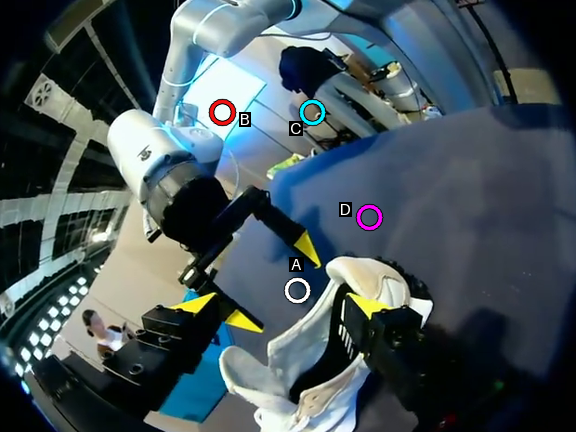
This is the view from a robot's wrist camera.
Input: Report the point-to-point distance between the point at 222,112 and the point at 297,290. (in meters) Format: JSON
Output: {"estimate_m": 1.8}
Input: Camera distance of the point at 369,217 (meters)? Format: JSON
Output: {"estimate_m": 0.3}
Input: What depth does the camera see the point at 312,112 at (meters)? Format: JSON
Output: {"estimate_m": 1.7}
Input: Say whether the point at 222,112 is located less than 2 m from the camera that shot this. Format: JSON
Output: {"estimate": true}
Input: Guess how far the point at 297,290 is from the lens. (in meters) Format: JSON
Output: {"estimate_m": 0.4}
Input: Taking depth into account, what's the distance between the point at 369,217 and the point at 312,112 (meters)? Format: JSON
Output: {"estimate_m": 1.7}
